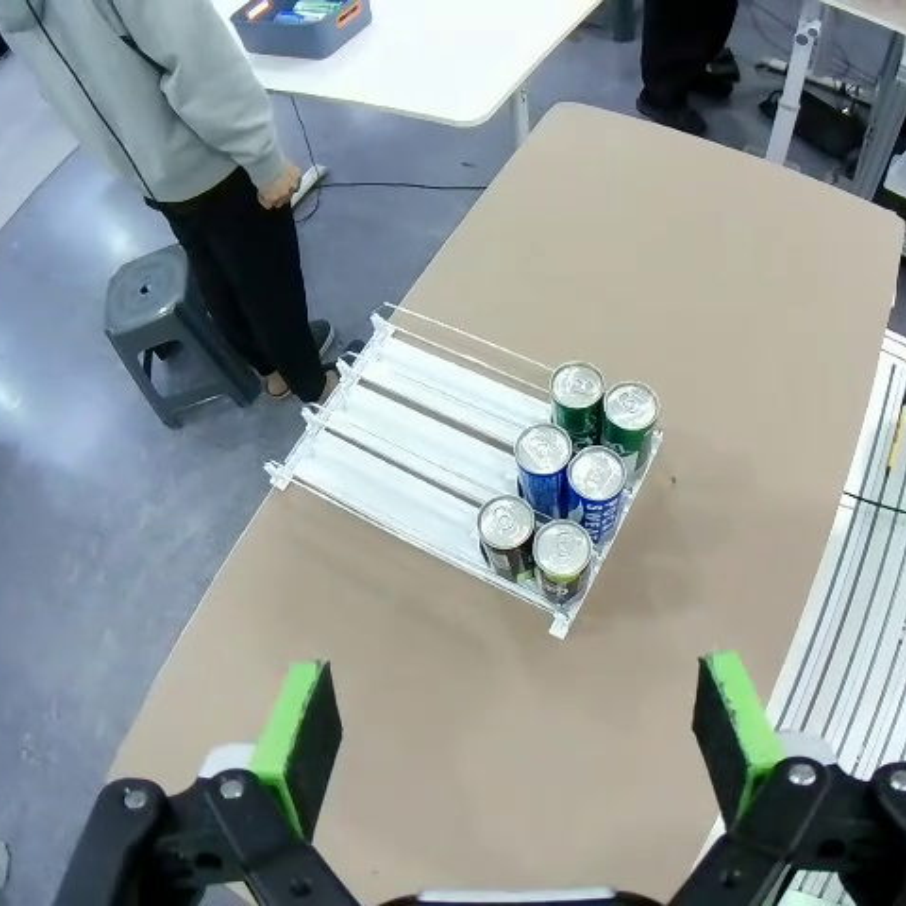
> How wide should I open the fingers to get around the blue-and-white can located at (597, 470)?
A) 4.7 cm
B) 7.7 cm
A)
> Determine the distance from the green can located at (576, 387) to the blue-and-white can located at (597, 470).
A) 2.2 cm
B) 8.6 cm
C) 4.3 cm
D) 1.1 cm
B)
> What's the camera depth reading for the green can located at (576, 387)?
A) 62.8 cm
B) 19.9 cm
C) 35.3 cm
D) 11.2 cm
A)
